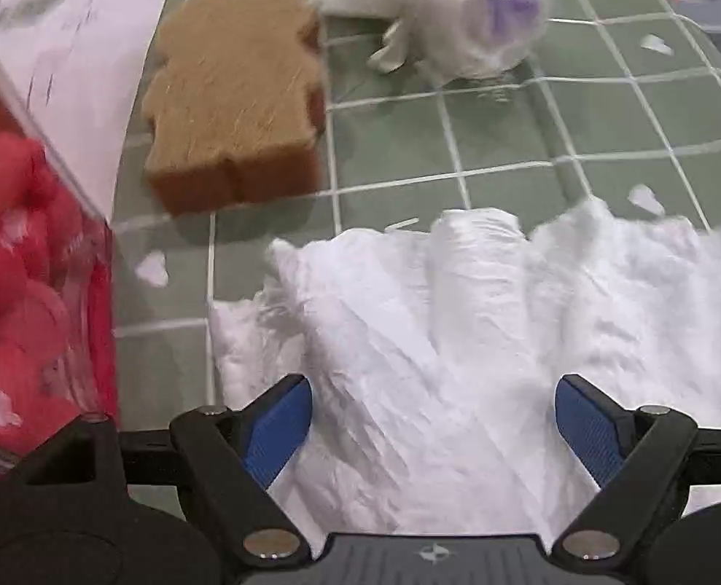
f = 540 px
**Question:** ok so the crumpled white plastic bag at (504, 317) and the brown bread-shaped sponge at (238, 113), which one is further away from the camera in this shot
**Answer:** brown bread-shaped sponge

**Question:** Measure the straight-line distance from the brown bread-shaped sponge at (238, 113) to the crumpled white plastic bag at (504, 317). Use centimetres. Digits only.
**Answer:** 12.0

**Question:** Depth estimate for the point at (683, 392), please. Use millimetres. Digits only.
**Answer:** 138

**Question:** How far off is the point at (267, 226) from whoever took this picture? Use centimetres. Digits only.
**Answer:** 20.4

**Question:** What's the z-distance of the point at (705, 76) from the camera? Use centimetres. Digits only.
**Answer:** 22.0

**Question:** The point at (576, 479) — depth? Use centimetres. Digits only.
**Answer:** 13.4

